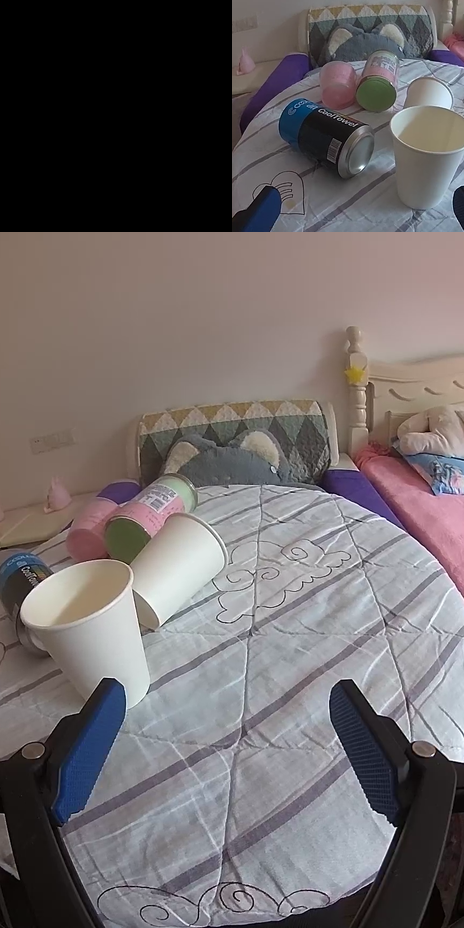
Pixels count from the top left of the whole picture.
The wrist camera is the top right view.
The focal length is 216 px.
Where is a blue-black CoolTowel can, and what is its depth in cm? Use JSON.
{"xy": [327, 138], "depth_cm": 22.1}
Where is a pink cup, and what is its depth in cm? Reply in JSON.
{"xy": [337, 83], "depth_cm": 33.1}
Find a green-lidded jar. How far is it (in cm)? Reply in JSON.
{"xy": [379, 82], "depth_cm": 32.0}
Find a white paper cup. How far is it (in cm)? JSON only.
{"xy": [428, 157], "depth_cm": 15.3}
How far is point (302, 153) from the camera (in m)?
0.275
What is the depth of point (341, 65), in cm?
36.1
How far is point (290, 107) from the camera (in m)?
0.260
